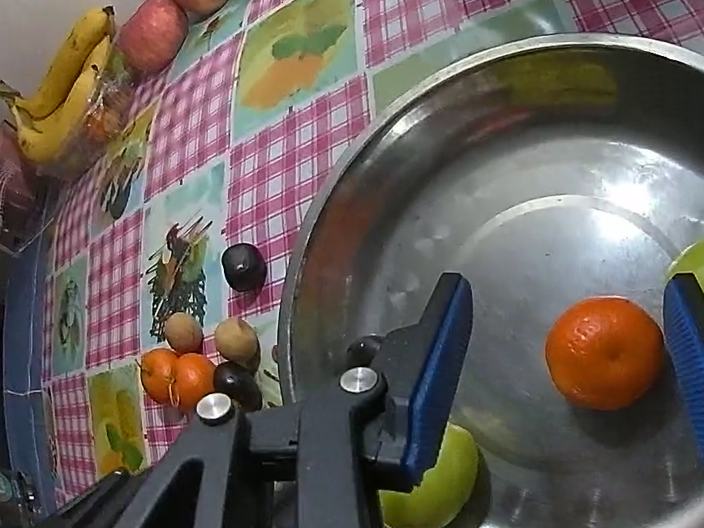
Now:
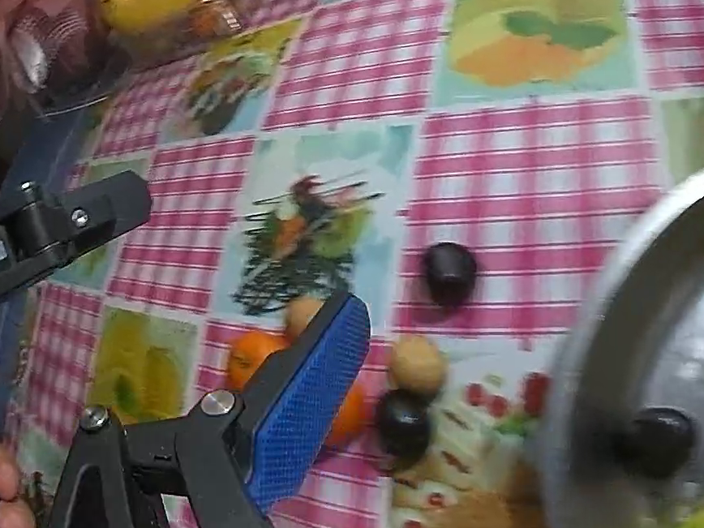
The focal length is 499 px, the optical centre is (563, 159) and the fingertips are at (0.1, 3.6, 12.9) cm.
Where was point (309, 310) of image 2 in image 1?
[177, 324]
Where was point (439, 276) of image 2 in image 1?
[234, 270]
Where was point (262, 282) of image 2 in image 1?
[162, 315]
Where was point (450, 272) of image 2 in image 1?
[240, 265]
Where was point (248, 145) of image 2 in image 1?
[139, 217]
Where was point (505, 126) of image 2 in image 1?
[274, 139]
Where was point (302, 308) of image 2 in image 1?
[172, 324]
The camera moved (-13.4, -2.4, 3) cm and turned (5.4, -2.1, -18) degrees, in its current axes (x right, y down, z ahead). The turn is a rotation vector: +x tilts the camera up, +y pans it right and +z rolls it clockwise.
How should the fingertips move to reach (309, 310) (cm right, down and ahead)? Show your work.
In image 1: (177, 324)
Lens distortion: too large to triangulate
Estimated depth ≈ 19.0 cm
Right of the camera ≈ -11.1 cm
Down from the camera ≈ 6.6 cm
From the fingertips = (right, down, depth) - fingertips = (-11.1, 6.6, 19.0) - (0.1, 3.6, 12.9) = (-11.2, 3.0, 6.1) cm
Between the fingers? no
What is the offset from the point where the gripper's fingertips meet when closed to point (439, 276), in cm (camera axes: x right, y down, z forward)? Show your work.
In image 1: (234, 270)
Lens distortion: too large to triangulate
Estimated depth ≈ 19.5 cm
Right of the camera ≈ -5.1 cm
Down from the camera ≈ 4.8 cm
From the fingertips = (right, down, depth) - fingertips = (-5.1, 4.8, 19.5) - (0.1, 3.6, 12.9) = (-5.2, 1.2, 6.6) cm
Between the fingers? no
